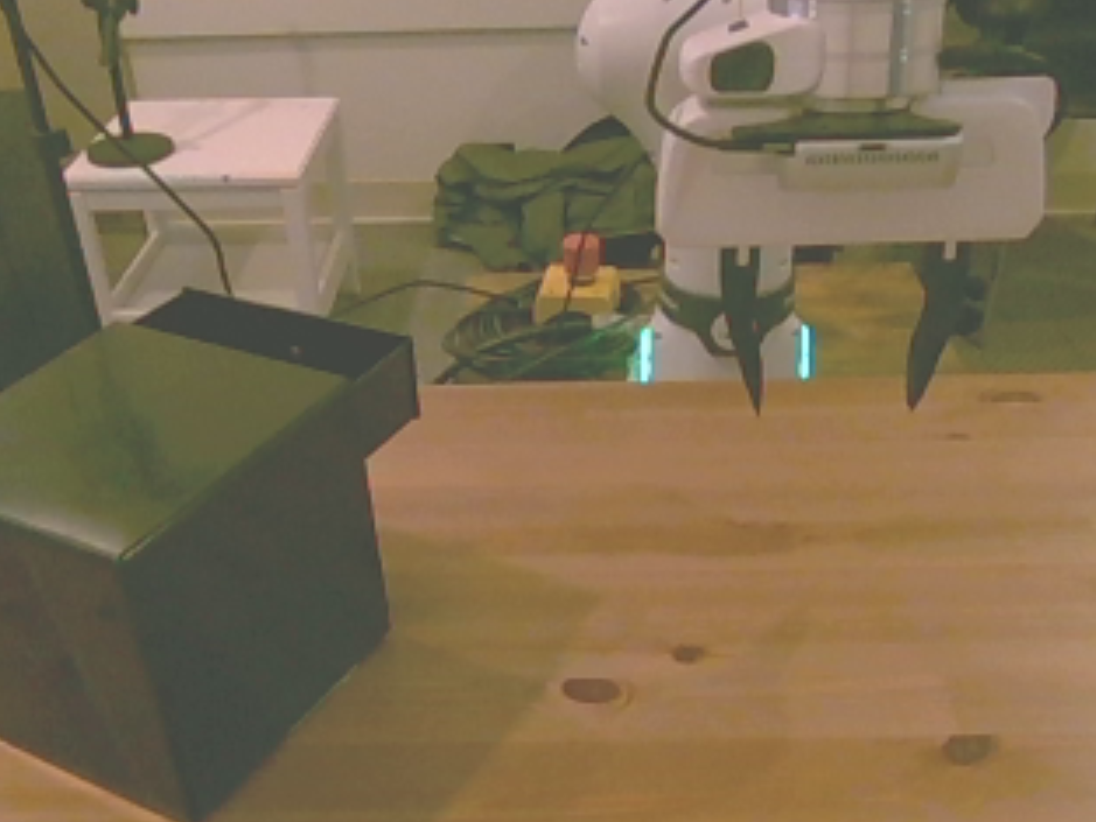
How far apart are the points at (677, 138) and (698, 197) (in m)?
0.034
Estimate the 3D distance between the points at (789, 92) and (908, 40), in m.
0.058
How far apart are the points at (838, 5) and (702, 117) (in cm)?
8.1
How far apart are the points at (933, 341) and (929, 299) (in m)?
0.024
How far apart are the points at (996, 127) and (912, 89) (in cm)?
5.5
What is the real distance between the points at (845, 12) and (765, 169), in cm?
8.9
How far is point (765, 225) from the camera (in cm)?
70.6
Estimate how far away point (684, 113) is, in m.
0.686
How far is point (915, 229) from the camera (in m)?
0.701
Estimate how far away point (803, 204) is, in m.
0.700
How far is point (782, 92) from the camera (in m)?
0.659
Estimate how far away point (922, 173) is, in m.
0.689
